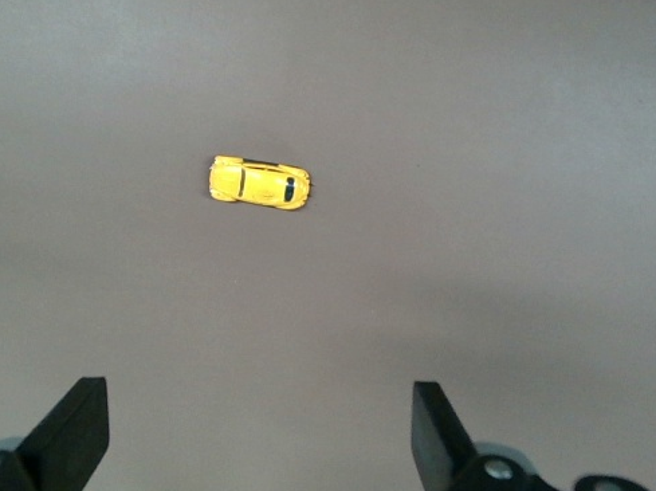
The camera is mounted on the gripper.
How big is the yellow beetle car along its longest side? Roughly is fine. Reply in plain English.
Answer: Around 0.11 m, longest side.
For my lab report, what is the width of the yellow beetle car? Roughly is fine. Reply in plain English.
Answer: Close to 0.04 m.
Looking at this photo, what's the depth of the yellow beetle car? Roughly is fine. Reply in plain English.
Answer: Looks like 0.54 m.
